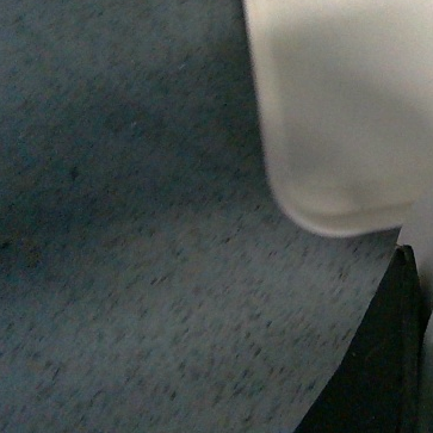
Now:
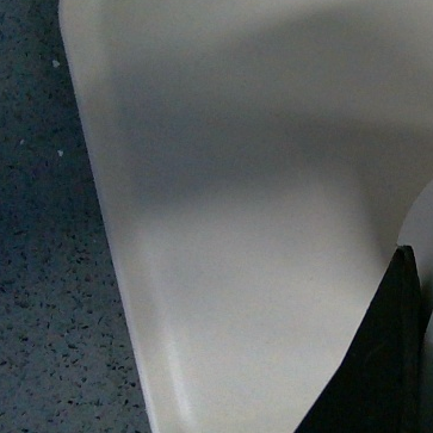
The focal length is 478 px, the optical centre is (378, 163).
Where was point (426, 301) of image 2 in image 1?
on the gripper
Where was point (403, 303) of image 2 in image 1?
on the gripper
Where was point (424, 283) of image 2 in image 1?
on the gripper
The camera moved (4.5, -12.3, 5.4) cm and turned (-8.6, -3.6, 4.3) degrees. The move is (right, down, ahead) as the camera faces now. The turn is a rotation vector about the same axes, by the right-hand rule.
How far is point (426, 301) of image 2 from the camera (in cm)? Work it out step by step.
Same point in image 1: it moves with the camera, so can't triangulate
Estimated depth ~ 8.0 cm
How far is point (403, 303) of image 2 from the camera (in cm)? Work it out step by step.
Same point in image 1: it moves with the camera, so can't triangulate
Estimated depth ~ 7.8 cm
